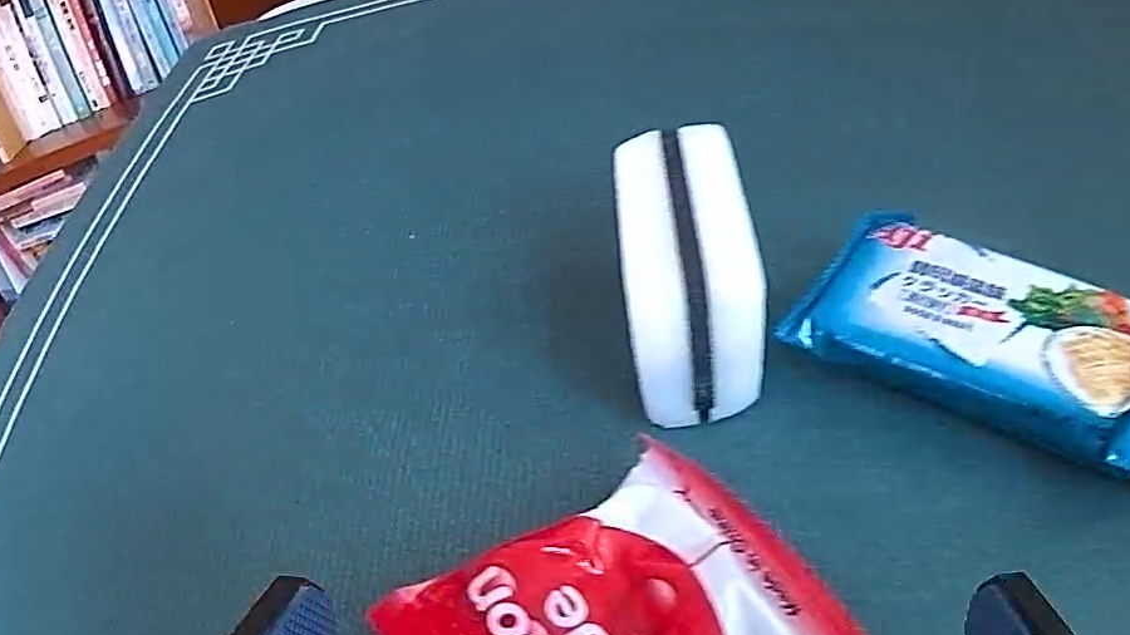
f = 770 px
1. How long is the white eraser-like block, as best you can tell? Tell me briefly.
Roughly 7.0 cm at its longest.
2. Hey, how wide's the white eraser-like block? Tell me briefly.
Best guess: 2.8 cm.
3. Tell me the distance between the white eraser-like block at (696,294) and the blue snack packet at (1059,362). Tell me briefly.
Around 8.4 cm.
